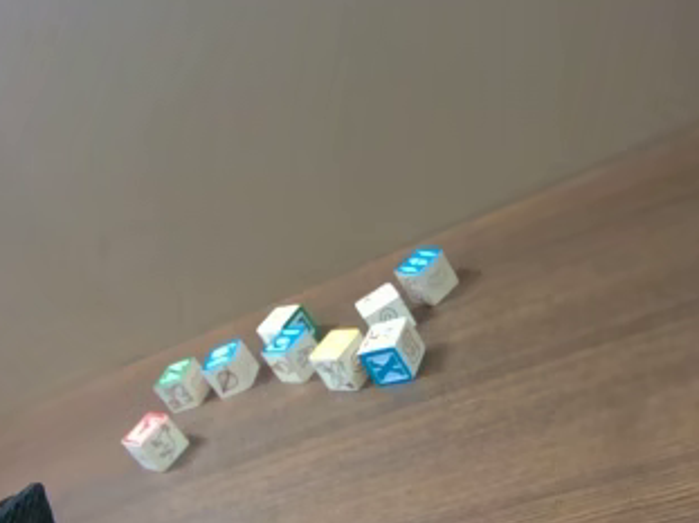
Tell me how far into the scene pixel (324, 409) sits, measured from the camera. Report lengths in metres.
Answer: About 0.496 metres.
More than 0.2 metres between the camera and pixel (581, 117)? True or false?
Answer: true
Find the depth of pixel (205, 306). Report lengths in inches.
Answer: Depth: 28.8 inches.
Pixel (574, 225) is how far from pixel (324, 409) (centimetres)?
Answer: Straight line: 22.4 centimetres.
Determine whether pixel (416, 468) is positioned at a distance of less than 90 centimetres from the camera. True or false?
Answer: true
